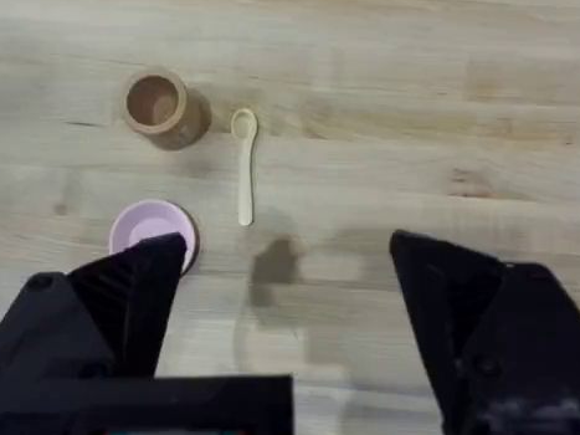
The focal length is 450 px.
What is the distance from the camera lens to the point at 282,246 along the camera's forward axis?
16.50 inches

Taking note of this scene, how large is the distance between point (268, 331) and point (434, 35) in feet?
1.050

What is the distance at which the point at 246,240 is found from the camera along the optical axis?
16.56 inches

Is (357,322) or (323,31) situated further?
(323,31)

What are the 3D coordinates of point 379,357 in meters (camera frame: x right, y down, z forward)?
(0.079, 0.124, 0.407)

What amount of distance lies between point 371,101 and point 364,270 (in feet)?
0.523

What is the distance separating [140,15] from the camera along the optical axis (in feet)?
1.465

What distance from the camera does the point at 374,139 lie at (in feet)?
1.399

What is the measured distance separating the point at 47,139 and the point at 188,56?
0.159 m

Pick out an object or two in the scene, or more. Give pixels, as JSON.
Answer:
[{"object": "pink plate", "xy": [155, 228]}]

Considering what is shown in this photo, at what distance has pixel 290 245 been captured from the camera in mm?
419

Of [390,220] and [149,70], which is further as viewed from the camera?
[390,220]

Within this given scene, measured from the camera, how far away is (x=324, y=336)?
410 millimetres

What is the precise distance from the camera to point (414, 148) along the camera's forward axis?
424 millimetres

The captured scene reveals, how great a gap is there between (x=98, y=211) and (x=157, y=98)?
0.395 feet

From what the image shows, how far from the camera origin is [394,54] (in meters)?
0.434

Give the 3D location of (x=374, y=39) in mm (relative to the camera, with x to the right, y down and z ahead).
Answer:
(81, -172, 436)
